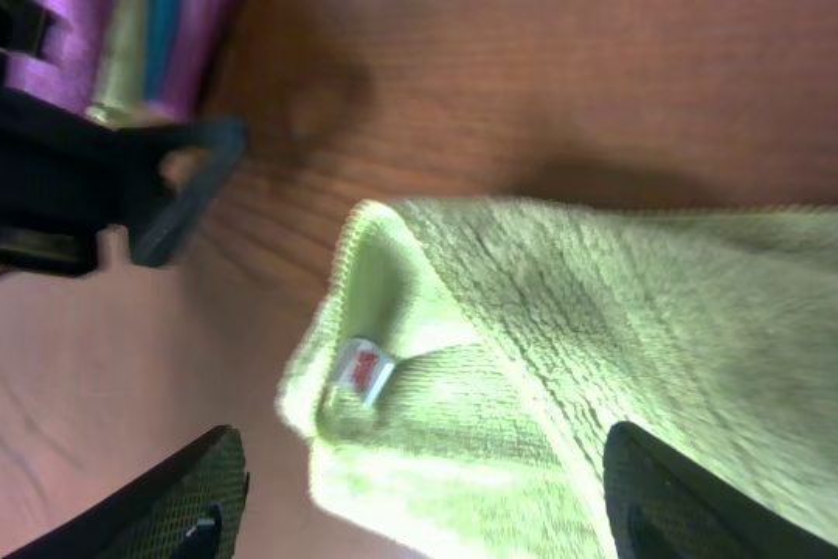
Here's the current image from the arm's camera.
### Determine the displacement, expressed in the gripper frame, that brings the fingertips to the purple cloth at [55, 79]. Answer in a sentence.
Along the gripper's own axes, the purple cloth at [55, 79] is offset from the fingertips by 214 mm left, 55 mm up and 241 mm forward.

